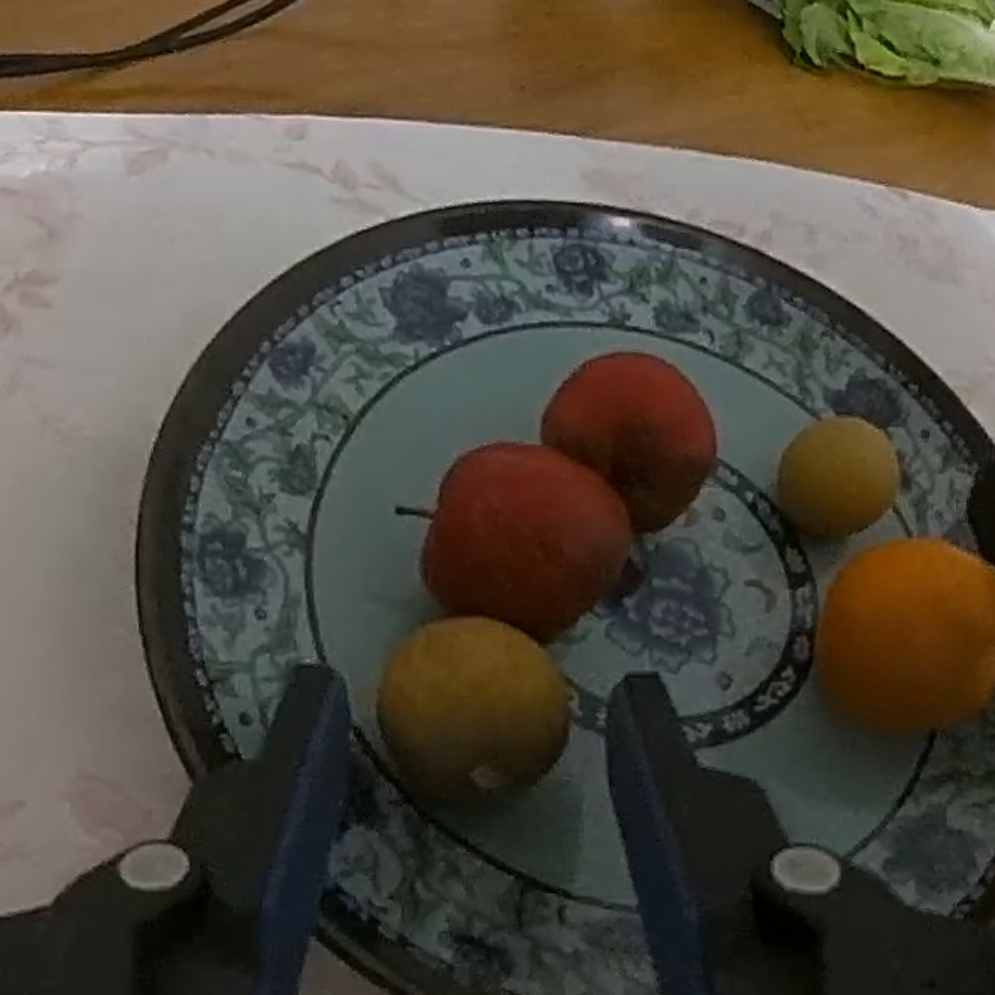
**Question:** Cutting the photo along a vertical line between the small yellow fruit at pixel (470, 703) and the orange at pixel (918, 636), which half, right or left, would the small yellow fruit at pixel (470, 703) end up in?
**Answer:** left

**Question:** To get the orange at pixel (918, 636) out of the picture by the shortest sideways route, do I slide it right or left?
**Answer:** right

